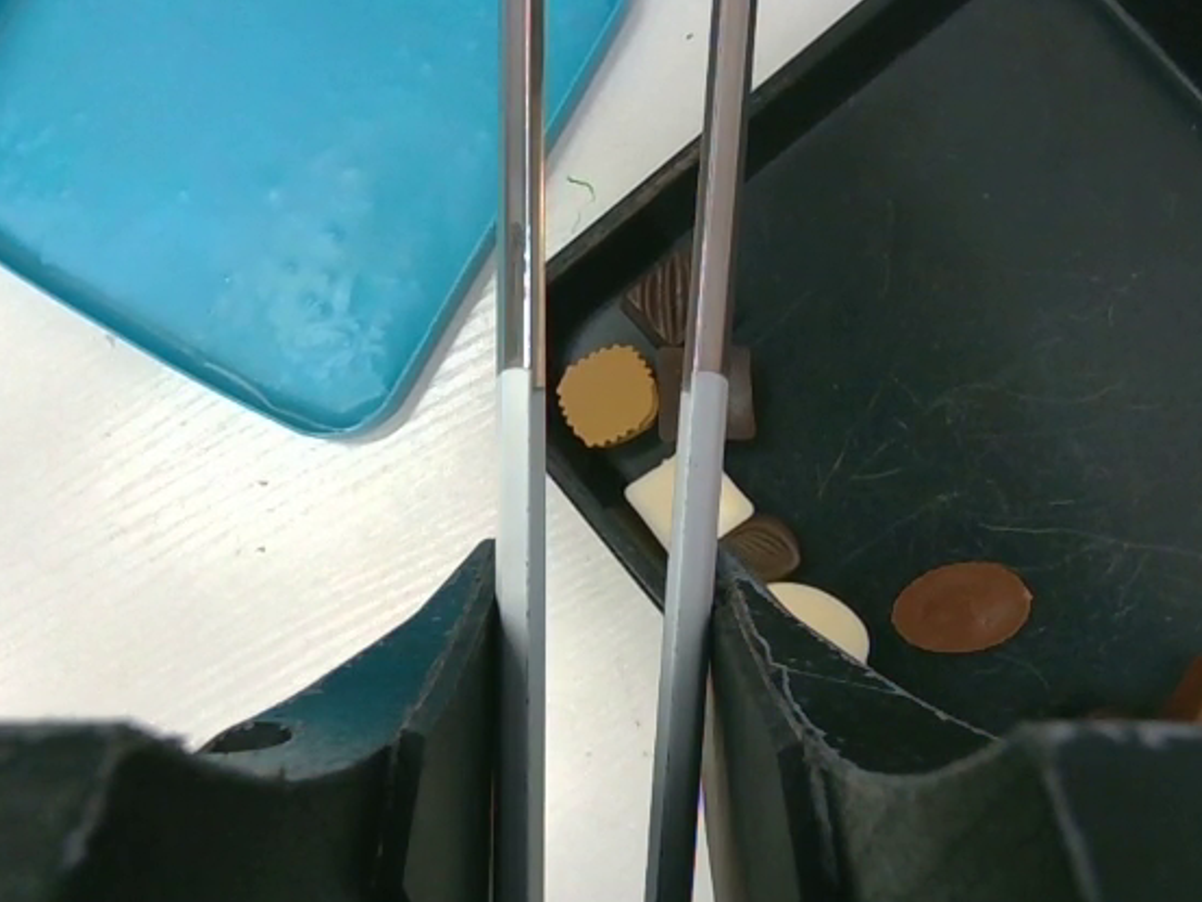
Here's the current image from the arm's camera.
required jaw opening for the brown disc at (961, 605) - 2.4cm
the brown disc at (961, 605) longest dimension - 3.8cm
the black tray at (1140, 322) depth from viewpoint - 28.1cm
